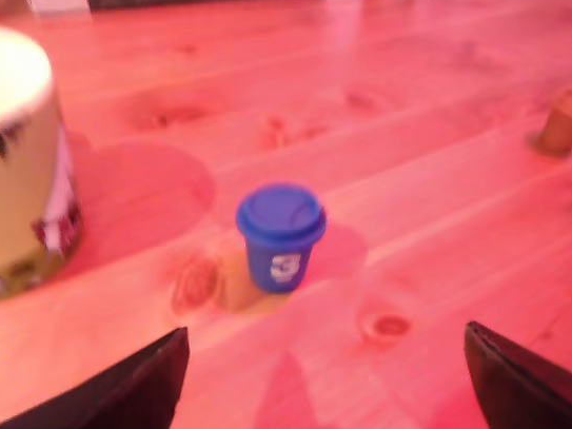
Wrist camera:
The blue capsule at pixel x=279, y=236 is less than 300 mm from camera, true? Yep
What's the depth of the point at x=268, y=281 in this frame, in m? 0.200 m.
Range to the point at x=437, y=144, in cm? I'd estimate 30.1 cm.
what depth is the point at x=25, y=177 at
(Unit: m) Somewhere near 0.169 m.
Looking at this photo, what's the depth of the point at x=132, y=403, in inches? Maybe 3.8 in.
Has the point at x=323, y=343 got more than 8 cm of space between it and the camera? Yep
